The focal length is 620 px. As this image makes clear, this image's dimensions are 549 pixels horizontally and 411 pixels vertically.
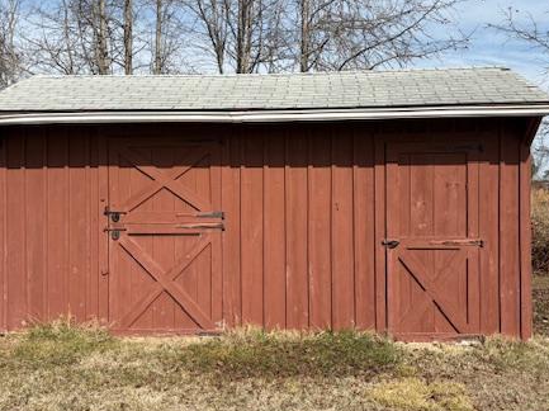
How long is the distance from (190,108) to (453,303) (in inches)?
132

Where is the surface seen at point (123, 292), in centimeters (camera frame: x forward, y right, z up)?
(665, -162, -93)

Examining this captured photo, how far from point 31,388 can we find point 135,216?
211cm

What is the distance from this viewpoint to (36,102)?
6.60m

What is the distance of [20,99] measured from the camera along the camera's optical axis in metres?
6.71

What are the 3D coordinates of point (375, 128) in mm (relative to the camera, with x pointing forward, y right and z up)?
(6436, 1055, 801)

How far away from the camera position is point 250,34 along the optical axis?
50.2ft

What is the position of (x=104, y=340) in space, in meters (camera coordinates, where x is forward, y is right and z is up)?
(6.44, -1.76, -1.40)

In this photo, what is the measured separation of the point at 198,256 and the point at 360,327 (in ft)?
6.09

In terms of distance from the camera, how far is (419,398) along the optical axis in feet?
16.0

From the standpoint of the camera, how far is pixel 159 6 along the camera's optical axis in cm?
1564

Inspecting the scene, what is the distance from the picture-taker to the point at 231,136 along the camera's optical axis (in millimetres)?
6534

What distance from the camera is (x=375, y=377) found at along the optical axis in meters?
5.37

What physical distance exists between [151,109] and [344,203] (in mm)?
2219

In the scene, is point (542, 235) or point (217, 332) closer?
point (217, 332)

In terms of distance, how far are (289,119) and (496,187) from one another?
223 cm

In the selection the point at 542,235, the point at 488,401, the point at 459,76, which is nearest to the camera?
the point at 488,401

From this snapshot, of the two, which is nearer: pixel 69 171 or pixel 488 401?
pixel 488 401

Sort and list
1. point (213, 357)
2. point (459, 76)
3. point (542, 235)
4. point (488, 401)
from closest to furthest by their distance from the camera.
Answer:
point (488, 401)
point (213, 357)
point (459, 76)
point (542, 235)

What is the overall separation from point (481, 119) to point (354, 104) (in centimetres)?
132

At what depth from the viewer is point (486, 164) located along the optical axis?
20.9 ft

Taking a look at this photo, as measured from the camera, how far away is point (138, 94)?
6921mm
